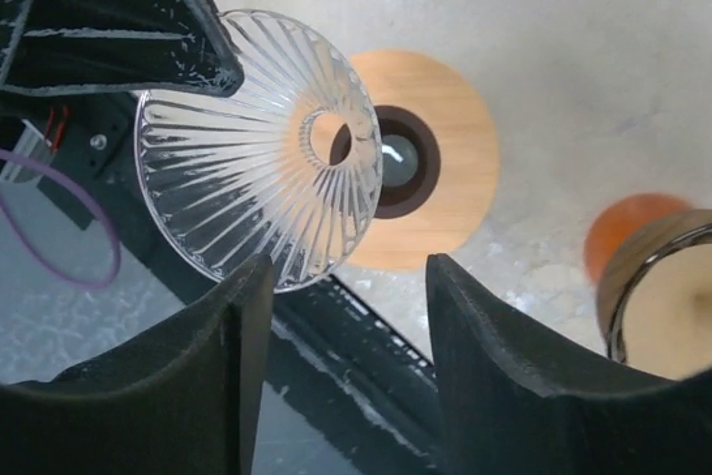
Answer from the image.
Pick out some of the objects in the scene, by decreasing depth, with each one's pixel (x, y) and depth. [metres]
1. orange ball: [625, 217], 0.408 m
2. round wooden coaster: [462, 127], 0.294 m

